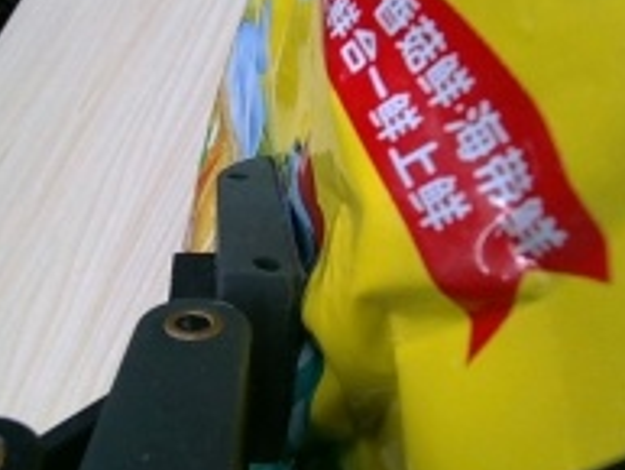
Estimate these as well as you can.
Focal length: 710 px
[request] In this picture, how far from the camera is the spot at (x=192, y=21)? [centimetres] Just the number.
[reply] 38.2
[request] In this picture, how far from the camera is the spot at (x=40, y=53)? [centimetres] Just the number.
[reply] 47.0
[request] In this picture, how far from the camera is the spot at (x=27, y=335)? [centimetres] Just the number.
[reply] 34.4
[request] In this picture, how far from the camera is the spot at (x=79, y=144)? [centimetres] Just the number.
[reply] 39.2
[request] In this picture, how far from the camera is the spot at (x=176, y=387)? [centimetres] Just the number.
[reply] 6.7
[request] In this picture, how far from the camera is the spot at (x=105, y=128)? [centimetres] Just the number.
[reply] 38.6
